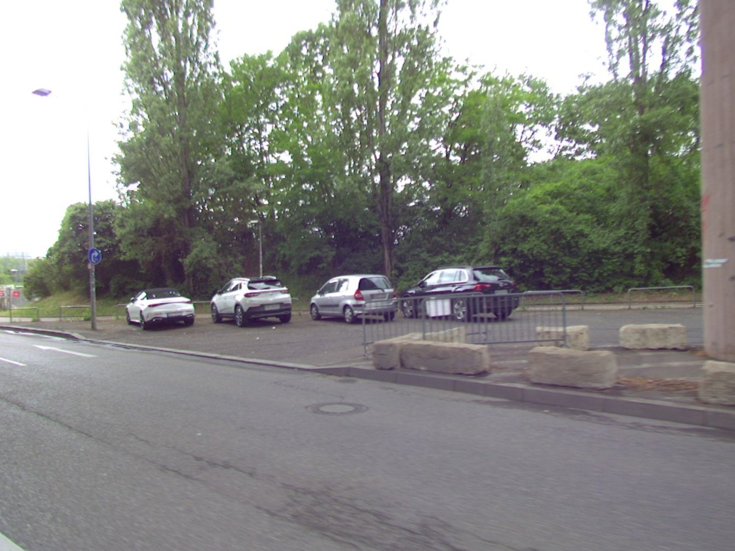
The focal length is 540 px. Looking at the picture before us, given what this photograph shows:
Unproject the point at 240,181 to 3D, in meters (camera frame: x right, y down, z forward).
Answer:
(-7.46, -5.37, 31.53)

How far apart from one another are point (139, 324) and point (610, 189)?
74.5 feet

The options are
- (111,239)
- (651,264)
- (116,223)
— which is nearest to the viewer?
(651,264)

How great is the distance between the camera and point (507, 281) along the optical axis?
16.2m

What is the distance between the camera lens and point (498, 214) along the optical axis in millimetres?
27384

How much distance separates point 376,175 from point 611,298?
11.9m

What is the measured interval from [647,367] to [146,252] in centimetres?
2595

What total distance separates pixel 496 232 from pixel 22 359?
20389 mm

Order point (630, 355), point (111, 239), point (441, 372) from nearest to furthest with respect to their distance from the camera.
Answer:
1. point (441, 372)
2. point (630, 355)
3. point (111, 239)

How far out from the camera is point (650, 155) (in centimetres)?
2439

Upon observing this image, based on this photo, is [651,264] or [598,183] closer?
[651,264]

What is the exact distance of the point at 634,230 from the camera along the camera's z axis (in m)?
25.2

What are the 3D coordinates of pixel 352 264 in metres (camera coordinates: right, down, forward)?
(-0.80, -0.59, 28.50)

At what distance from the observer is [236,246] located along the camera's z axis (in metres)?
30.2

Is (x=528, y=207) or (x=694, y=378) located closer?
(x=694, y=378)

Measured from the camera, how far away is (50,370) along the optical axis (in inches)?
421

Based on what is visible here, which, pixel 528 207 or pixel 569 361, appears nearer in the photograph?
pixel 569 361

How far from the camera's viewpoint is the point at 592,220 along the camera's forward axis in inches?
1032

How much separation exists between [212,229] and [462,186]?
15.0 meters

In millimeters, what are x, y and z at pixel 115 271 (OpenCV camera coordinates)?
(-14914, -247, 31352)

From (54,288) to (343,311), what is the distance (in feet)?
85.4

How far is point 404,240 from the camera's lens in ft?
104

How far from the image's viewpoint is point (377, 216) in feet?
87.7
